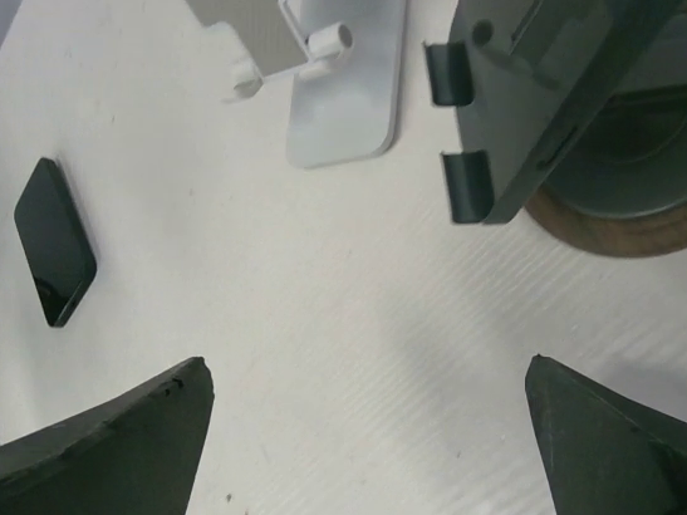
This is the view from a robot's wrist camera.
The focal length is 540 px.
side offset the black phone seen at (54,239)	left 26 centimetres
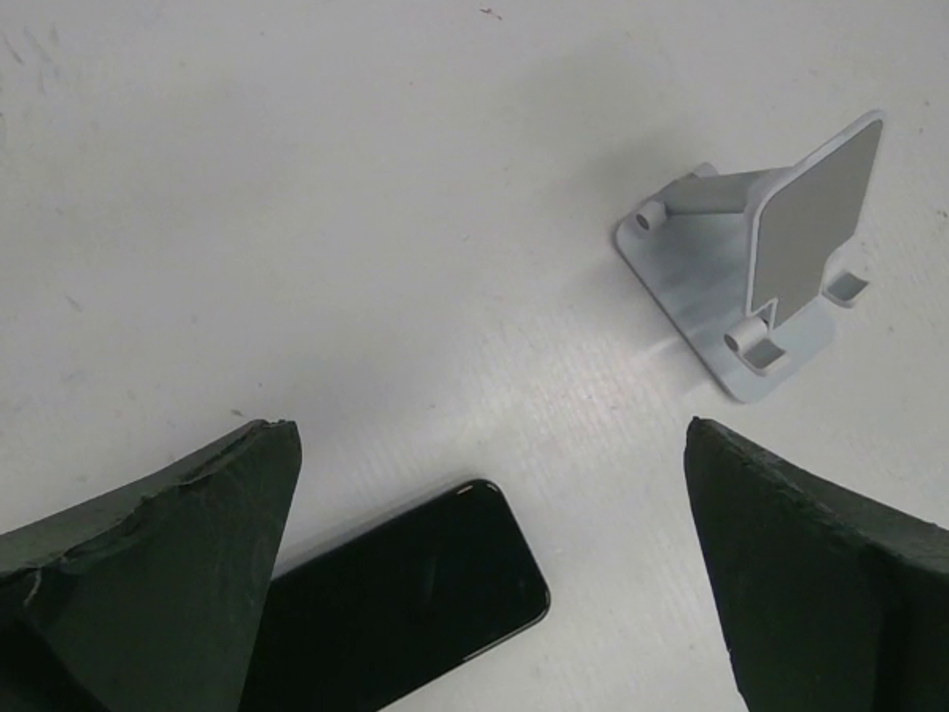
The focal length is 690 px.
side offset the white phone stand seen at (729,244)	right 12 centimetres
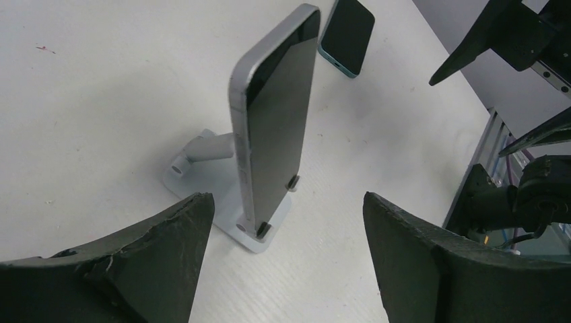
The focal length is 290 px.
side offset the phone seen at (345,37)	right 8 centimetres
